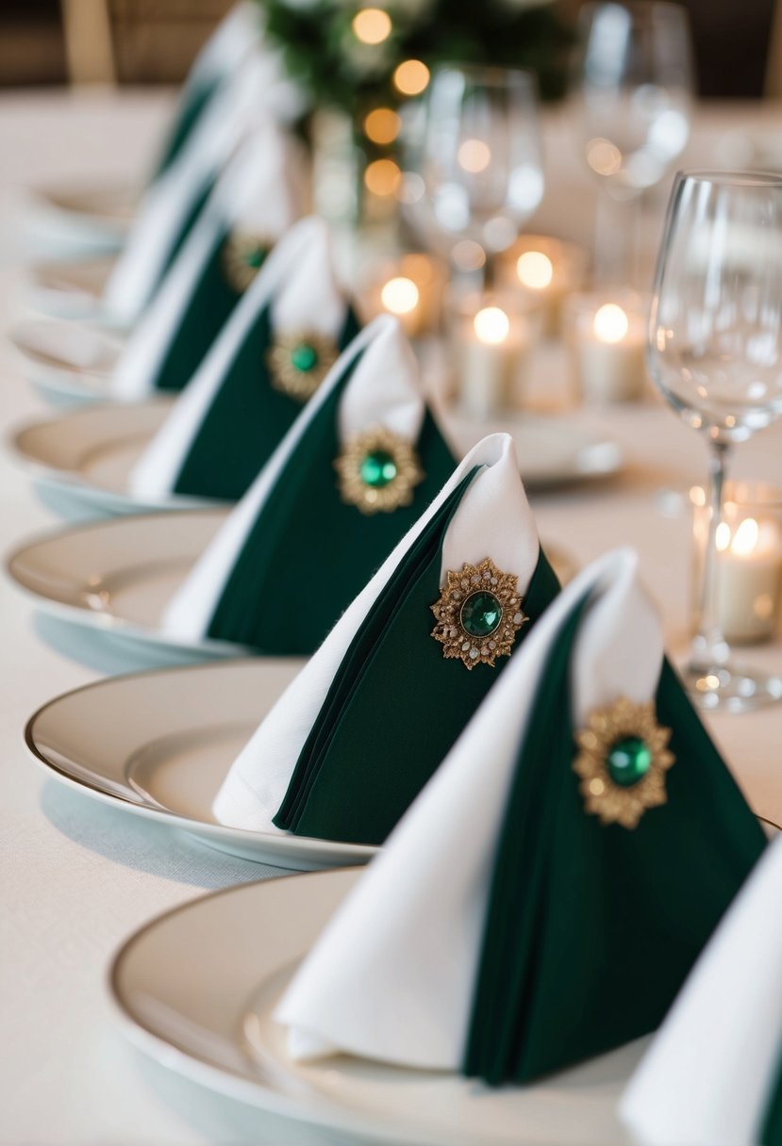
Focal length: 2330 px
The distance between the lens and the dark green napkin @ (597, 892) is 0.764 m.
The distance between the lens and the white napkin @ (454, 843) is 0.744 m.
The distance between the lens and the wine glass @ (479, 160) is 1.716 m.
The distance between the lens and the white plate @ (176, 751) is 1.003 m.
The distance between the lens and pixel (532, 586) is 0.879 m.
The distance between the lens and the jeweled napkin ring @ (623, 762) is 0.766 m.
